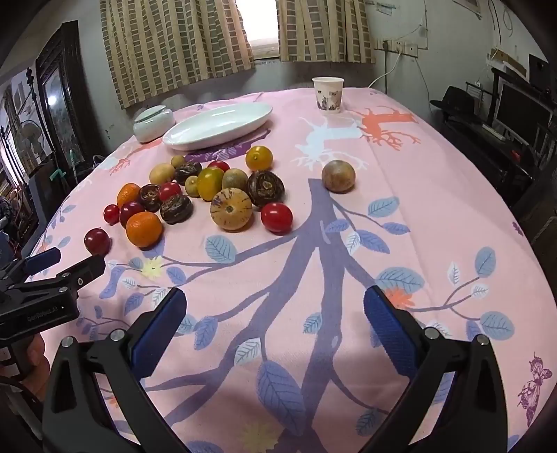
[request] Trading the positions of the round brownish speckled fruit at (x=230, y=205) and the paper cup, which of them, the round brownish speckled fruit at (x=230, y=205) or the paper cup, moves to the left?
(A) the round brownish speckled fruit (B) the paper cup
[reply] (B) the paper cup
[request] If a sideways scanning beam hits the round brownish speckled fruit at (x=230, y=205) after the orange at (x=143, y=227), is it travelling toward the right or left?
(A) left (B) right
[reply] (B) right
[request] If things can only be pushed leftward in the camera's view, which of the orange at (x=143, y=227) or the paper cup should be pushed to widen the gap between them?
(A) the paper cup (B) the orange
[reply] (B) the orange
